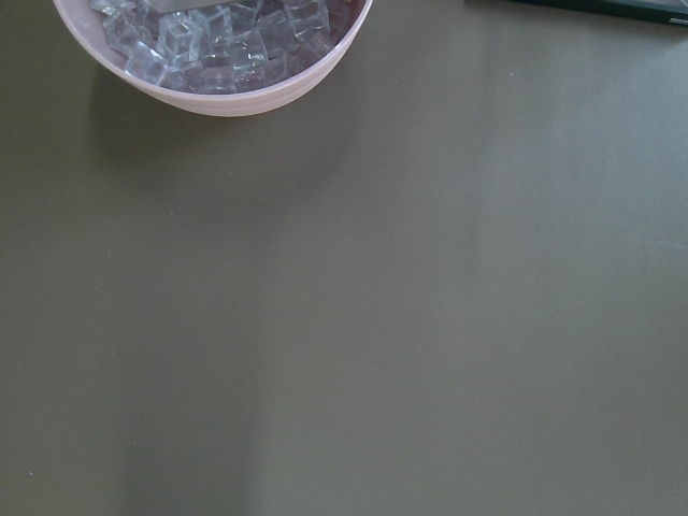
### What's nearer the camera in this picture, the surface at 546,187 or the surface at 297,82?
surface at 297,82

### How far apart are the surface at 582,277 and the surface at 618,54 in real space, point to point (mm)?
190

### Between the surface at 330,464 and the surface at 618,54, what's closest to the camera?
surface at 330,464

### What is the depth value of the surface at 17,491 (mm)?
338

